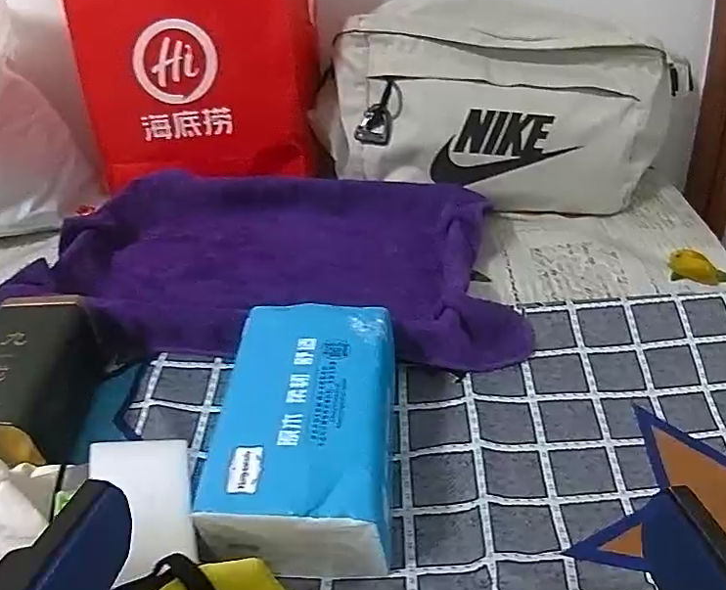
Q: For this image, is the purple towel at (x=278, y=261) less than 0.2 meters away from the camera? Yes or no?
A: No.
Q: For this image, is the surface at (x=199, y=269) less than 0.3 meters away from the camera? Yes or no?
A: No.
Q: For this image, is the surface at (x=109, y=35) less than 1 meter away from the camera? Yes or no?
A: Yes.
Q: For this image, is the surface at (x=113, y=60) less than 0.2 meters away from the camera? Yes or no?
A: No.
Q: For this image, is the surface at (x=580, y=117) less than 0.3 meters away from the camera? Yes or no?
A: No.
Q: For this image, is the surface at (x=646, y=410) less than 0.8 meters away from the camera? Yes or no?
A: Yes.
